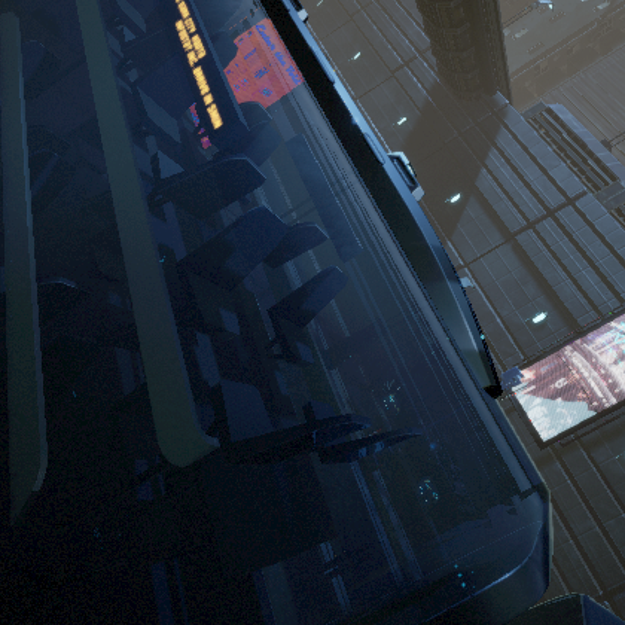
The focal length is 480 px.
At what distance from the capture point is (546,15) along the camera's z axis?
114ft

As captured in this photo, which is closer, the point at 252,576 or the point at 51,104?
the point at 252,576

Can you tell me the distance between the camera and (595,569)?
15.4 meters

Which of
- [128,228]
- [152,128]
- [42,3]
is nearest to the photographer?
[128,228]

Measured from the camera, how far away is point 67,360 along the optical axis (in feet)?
13.3

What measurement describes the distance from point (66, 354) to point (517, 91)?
41.5 m

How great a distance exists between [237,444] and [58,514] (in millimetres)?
2435

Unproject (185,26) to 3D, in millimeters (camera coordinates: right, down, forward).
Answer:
(-1024, -2339, 3735)

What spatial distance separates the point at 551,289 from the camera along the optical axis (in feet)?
59.1

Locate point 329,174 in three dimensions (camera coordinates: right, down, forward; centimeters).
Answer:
(98, -734, 2444)

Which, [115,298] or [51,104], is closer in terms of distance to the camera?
[115,298]

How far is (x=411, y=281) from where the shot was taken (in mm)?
20773

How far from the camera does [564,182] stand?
1866 cm

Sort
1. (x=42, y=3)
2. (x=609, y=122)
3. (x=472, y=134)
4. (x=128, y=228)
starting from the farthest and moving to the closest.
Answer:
(x=609, y=122), (x=472, y=134), (x=42, y=3), (x=128, y=228)

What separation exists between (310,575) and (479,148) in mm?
18805

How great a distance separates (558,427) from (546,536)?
15.8 m

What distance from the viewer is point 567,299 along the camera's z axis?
1758cm

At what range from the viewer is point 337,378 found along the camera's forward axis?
16972 millimetres

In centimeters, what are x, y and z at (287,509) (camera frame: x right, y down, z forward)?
(-15, 145, 387)

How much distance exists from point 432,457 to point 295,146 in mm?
13045

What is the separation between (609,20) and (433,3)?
2819 centimetres

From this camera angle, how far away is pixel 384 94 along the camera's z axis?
24.5 meters

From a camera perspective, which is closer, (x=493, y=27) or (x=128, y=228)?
(x=128, y=228)
